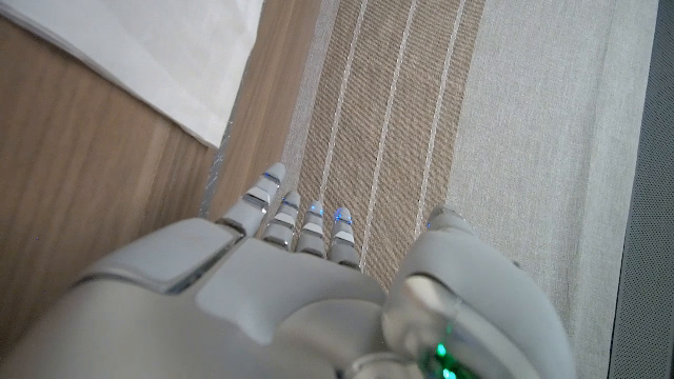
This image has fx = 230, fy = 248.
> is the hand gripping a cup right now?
No, there's no cup in the hand.
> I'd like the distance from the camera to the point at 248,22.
Approximately 20.3 cm.
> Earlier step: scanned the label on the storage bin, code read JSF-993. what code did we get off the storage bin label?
The bin label code was JSF-993.
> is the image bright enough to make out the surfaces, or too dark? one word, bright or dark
Bright
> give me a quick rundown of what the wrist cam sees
A silvery-grey robot hand reaches in from the bottom, with a green glow near the base of its thumb. Beyond it is a light grey fabric with a brown band and pale stripes, next to a brown wood-look surface. There's a white sheet-like item at the upper left and a dark grey textured strip along the right edge.
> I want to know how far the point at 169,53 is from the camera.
Approximately 13.5 cm.
